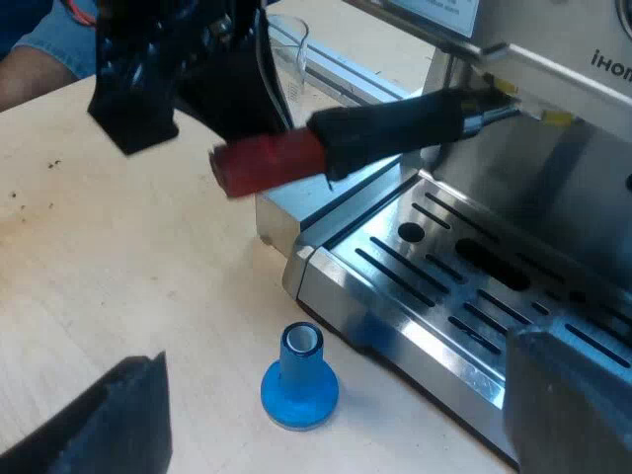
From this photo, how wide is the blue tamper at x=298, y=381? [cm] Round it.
Something like 5 centimetres.

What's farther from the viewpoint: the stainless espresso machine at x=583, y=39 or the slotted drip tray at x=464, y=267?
The slotted drip tray, it's more distant.

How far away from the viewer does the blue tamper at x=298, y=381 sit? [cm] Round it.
It's roughly 36 centimetres from the lens.

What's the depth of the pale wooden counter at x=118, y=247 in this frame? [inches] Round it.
Estimated at 19 inches.

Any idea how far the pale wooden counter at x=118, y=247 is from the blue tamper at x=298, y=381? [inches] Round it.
Straight line: 8 inches.

